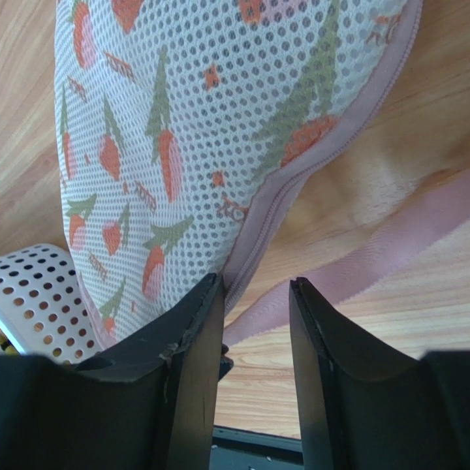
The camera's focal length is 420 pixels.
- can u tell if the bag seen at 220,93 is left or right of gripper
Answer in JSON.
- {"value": "left"}
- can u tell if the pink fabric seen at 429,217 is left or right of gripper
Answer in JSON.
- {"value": "right"}
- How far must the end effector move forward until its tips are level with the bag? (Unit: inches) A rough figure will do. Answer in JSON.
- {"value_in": 1}
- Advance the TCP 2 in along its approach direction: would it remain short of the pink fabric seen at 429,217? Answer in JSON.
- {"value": false}
